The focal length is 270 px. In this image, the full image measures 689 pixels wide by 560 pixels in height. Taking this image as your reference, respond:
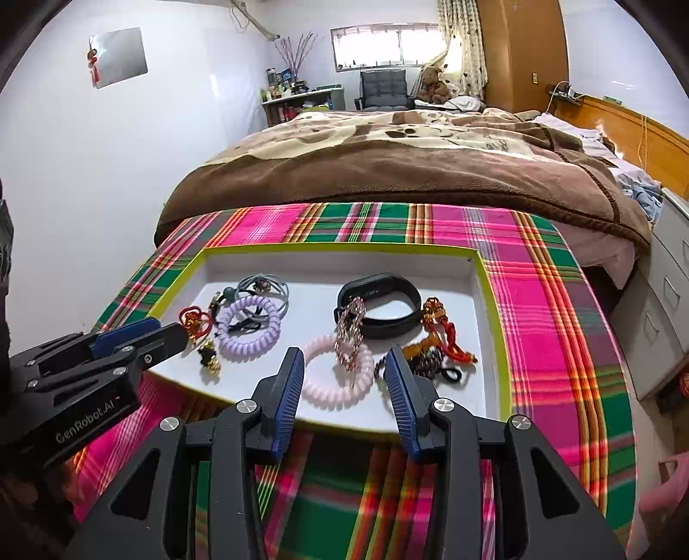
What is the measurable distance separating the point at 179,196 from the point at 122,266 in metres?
0.779

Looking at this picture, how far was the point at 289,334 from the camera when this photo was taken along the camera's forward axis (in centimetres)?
20.6

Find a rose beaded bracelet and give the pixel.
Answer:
[351, 336]

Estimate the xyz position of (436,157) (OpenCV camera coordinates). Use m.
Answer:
(0.269, -0.378, 0.661)

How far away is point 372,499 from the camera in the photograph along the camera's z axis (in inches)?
4.44

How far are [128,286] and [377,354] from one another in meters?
0.358

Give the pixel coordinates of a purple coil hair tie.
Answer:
[249, 330]

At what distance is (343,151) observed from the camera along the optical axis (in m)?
0.719

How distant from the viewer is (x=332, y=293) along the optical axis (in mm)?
233

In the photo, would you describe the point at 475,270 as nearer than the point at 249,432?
No

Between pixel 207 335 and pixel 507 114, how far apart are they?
1.653 metres

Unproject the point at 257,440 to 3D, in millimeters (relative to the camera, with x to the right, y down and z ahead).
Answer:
(-25, 45, 67)

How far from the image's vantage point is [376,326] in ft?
0.592

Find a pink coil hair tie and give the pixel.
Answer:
[332,394]

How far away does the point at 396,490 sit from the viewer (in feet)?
0.376

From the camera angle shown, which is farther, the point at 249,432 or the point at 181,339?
the point at 181,339

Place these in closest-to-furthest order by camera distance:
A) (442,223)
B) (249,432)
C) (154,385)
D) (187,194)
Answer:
(249,432) → (154,385) → (442,223) → (187,194)

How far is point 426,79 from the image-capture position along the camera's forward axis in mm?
1832

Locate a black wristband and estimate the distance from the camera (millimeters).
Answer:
[388,330], 181 millimeters

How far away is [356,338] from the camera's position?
0.557 feet

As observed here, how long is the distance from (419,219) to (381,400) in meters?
0.226

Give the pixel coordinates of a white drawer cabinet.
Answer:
(663, 302)
